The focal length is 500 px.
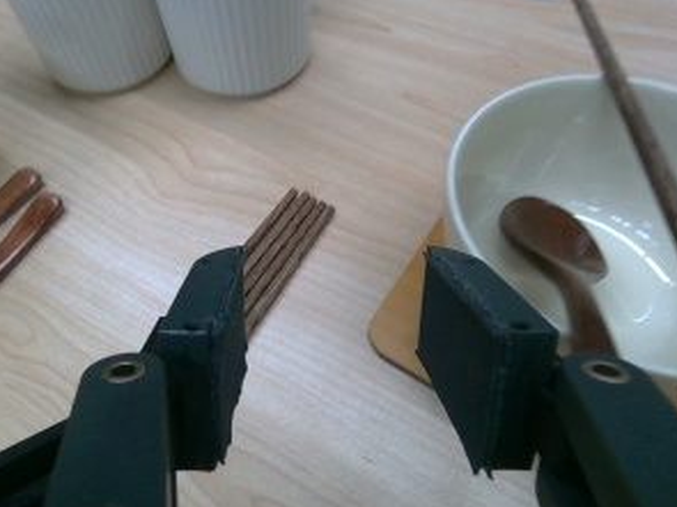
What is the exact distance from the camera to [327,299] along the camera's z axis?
0.224 metres

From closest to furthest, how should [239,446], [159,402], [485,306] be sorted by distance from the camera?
1. [159,402]
2. [485,306]
3. [239,446]

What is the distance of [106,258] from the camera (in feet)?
0.762

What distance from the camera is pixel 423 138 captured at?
0.278 metres

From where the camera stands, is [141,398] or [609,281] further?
[609,281]

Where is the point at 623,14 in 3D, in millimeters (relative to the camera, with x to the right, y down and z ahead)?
(184, -155, 340)

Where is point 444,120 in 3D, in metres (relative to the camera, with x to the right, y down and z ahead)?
(0.058, -0.075, 0.286)

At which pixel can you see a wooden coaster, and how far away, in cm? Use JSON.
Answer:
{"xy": [398, 324], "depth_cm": 21.4}

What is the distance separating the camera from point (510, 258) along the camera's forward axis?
0.206 metres

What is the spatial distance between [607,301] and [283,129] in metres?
0.181

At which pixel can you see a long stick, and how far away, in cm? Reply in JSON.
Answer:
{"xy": [668, 196], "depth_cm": 20.9}

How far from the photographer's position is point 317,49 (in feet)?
1.052

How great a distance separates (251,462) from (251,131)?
0.176 metres

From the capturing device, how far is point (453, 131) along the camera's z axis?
281mm

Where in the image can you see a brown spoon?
(558, 248)

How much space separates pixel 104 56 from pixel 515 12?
0.866 feet

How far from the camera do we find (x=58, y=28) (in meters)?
0.253

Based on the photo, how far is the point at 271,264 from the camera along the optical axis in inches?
8.97

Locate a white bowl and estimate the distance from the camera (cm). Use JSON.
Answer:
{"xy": [609, 175], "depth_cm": 22.1}

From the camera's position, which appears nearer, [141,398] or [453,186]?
[141,398]

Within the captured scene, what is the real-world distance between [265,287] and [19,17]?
20.5 centimetres
